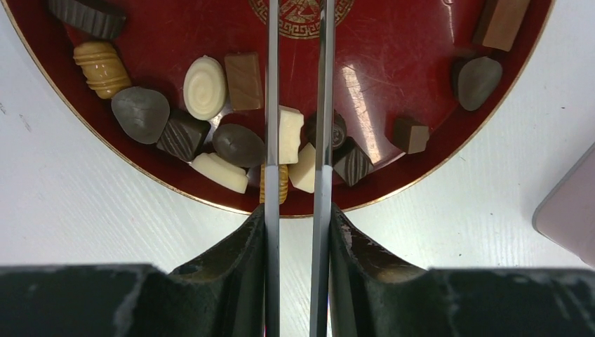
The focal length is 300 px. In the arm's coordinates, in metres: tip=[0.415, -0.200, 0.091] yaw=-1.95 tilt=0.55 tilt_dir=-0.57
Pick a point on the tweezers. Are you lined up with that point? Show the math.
Tweezers: pixel (323, 187)
Spot straight below the gripper: (289, 169)
Offset right in the picture ≈ 0.006 m
Offset up in the picture ≈ 0.023 m (measured in the arm's xy plane; from this camera angle, the point appears below the landing spot)
Picture right, in the arm's axes = (cos(yaw), sin(yaw)) = (cos(-1.95), sin(-1.95)) = (-0.370, -0.929)
Picture up, in the arm's axes = (-sin(yaw), cos(yaw)) = (0.929, -0.370)
Move = offset right × picture right + offset up × picture up = 0.006 × (-0.370, -0.929) + 0.023 × (0.929, -0.370) = (0.019, -0.014) m
Target = tip + move = (0.415, -0.200) + (0.019, -0.014) = (0.434, -0.214) m
Distance to move = √(0.019² + (-0.014)²) = 0.024 m
Lined up (within 0.02 m)? 0.024 ≥ 0.02, so no
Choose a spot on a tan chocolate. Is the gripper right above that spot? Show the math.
Tan chocolate: pixel (97, 60)
Spot straight below the gripper: (289, 169)
Offset right in the picture ≈ -0.105 m
Offset up in the picture ≈ 0.070 m
Picture right, in the arm's axes = (cos(yaw), sin(yaw)) = (cos(-1.95), sin(-1.95)) = (-0.370, -0.929)
Picture up, in the arm's axes = (-sin(yaw), cos(yaw)) = (0.929, -0.370)
Move = offset right × picture right + offset up × picture up = -0.105 × (-0.370, -0.929) + 0.070 × (0.929, -0.370) = (0.104, 0.072) m
Target = tip + move = (0.415, -0.200) + (0.104, 0.072) = (0.519, -0.128) m
Distance to move = √(0.104² + 0.072²) = 0.126 m
Lined up (within 0.02 m)? 0.126 ≥ 0.02, so no
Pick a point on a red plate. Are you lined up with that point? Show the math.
Red plate: pixel (401, 38)
Spot straight below the gripper: (289, 169)
Offset right in the picture ≈ 0.077 m
Offset up in the picture ≈ 0.081 m
Picture right, in the arm's axes = (cos(yaw), sin(yaw)) = (cos(-1.95), sin(-1.95)) = (-0.370, -0.929)
Picture up, in the arm's axes = (-sin(yaw), cos(yaw)) = (0.929, -0.370)
Move = offset right × picture right + offset up × picture up = 0.077 × (-0.370, -0.929) + 0.081 × (0.929, -0.370) = (0.047, -0.102) m
Target = tip + move = (0.415, -0.200) + (0.047, -0.102) = (0.462, -0.302) m
Distance to move = √(0.047² + (-0.102)²) = 0.112 m
Lined up (within 0.02 m)? 0.112 ≥ 0.02, so no
